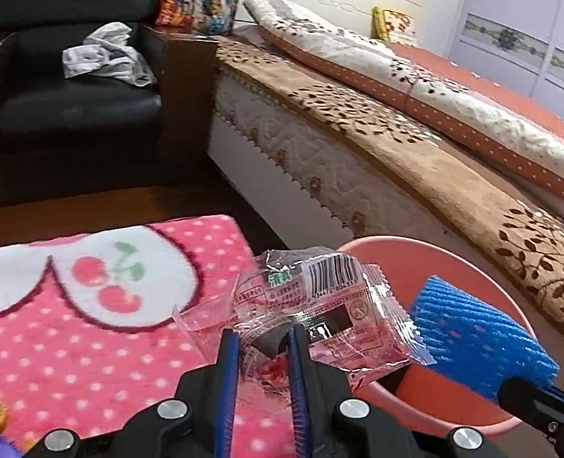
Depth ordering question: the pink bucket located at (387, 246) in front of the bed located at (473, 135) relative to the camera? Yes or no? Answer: Yes
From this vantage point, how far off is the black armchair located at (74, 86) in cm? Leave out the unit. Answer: 100.2
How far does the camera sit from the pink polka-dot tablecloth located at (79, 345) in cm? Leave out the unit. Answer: 22.0
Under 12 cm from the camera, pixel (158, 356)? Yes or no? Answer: No
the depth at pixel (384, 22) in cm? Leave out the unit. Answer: 192.3
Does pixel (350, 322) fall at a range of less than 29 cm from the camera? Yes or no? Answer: Yes
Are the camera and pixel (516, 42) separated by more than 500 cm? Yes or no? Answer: No
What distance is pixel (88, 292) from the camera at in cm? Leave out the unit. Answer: 25.7
